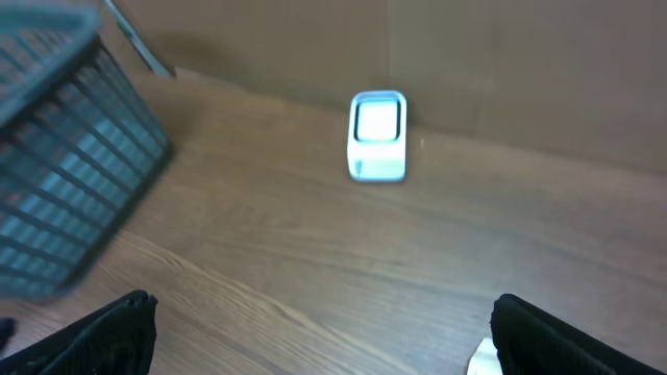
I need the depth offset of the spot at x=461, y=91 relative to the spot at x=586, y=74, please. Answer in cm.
10.4 centimetres
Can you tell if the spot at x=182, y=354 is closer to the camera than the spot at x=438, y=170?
Yes
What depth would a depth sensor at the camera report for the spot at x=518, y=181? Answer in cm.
51.9 centimetres
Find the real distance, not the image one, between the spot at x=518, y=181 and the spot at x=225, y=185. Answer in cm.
50.0 centimetres
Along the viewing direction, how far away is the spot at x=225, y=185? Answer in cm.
63.3 centimetres
